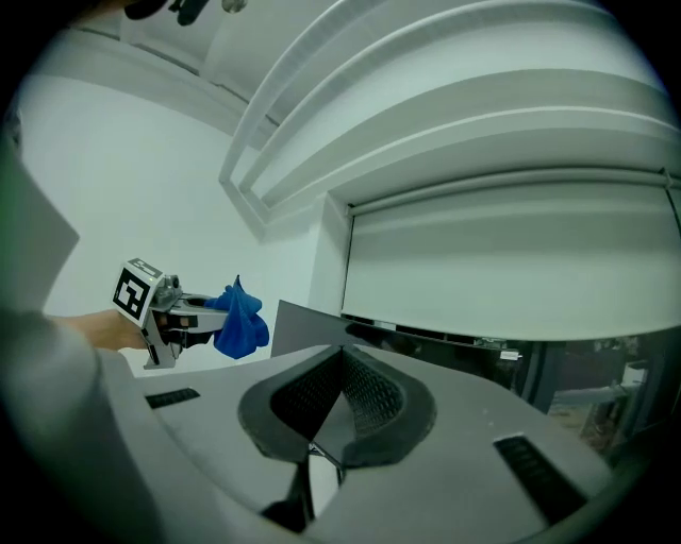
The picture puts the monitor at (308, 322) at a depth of 42.4 centimetres.
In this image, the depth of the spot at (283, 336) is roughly 49.7 centimetres.
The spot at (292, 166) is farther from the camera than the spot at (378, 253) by 20.6 centimetres.
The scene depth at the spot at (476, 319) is 45.0 centimetres.
